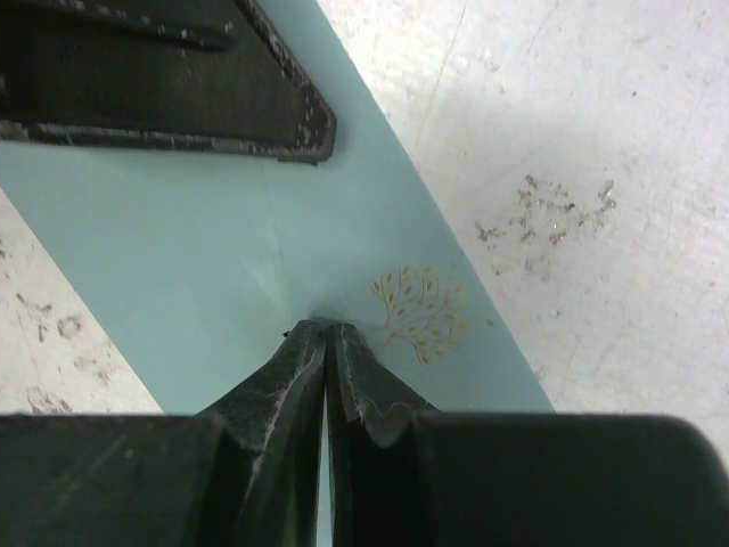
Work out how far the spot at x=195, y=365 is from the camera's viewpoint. ~15.8 cm
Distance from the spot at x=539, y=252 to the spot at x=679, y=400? ~6.3 cm
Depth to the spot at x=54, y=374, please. ~16.2 cm
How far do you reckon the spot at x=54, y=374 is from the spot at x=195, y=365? ~5.1 cm
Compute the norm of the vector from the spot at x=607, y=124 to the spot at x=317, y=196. ~8.1 cm
